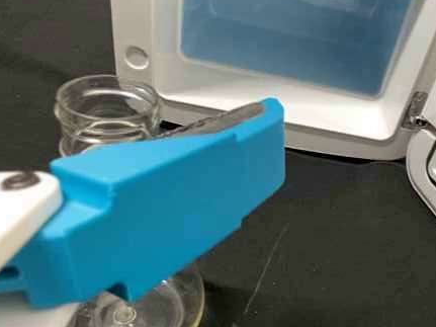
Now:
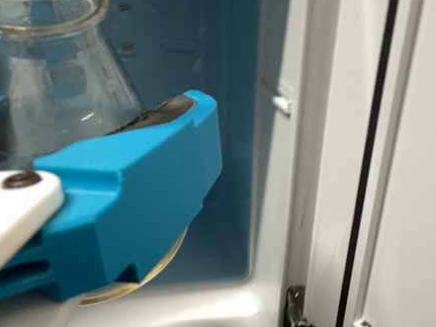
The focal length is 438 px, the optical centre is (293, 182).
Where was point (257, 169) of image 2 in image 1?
[414, 3]
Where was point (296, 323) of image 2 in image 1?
[415, 118]
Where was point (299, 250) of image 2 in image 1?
[434, 63]
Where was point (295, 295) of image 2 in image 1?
[419, 99]
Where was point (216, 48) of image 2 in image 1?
out of view
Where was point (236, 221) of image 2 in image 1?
[377, 56]
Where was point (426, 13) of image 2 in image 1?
out of view
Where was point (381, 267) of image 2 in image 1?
out of view
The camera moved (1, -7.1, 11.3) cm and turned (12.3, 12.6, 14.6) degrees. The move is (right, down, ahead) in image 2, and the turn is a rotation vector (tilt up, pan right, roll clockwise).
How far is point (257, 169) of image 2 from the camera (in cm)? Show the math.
Match in image 1: (414, 3)
Lens distortion: small
With the camera's turn undone = (414, 3) rotated by (-12.3, -12.6, -14.6) degrees = (278, 97)
Shift in y = 97 - 169 = -72 px
Pixels from centre = 97 - 182 = -85 px
Depth = (focal length · move down - pixels from centre · move ahead) / shift = (438 · (-7.1) - (-85) · 11.3) / (-72) = (-3109.8 - (-960.5)) / (-72) = -2149.3 / (-72) = 29.9 cm
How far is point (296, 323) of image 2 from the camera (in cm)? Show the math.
Match in image 1: (415, 118)
Lens distortion: small
With the camera's turn undone = (415, 118) rotated by (-12.3, -12.6, -14.6) degrees = (308, 197)
Shift in y = 197 - 323 = -126 px
Pixels from centre = 197 - 182 = 15 px
Depth = (focal length · move down - pixels from centre · move ahead) / shift = (438 · (-7.1) - 15 · 11.3) / (-126) = (-3109.8 - 169.5) / (-126) = -3279.3 / (-126) = 26.0 cm
